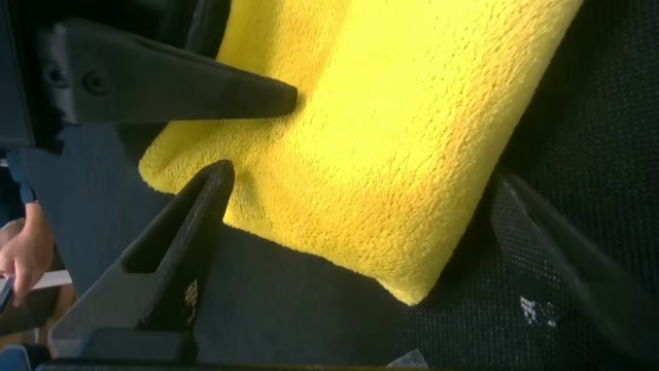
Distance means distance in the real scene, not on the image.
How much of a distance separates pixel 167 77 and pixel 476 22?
0.294ft

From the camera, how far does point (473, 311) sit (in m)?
0.121

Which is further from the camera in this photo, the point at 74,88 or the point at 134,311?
the point at 74,88

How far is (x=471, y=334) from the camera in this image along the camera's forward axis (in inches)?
4.77

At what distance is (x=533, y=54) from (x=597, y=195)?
1.90 inches

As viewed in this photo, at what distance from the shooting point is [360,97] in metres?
0.112

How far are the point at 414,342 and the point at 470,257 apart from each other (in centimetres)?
4.2

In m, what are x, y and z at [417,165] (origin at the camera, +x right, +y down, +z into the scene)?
(0.027, -0.007, 0.100)

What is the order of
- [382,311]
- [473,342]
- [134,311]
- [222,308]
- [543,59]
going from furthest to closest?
1. [222,308]
2. [382,311]
3. [473,342]
4. [543,59]
5. [134,311]

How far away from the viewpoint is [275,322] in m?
0.178

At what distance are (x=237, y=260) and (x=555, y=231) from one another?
161 millimetres

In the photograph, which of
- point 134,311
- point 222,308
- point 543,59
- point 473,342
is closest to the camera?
point 134,311

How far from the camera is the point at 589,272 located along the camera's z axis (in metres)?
0.076

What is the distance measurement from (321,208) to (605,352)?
79mm

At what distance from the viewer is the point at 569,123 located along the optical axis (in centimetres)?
10.5

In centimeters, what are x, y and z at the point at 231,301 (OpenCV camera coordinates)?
(-5.7, 6.7, 19.9)

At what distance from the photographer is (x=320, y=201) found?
0.379 ft

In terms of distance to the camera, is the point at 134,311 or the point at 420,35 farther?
the point at 420,35

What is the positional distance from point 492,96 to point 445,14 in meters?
0.026

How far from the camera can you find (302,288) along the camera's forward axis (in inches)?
6.61

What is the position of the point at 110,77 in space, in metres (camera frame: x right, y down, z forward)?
(-0.063, -0.032, 0.097)

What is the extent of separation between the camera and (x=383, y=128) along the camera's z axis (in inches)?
4.11

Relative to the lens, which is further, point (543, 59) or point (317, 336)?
point (317, 336)
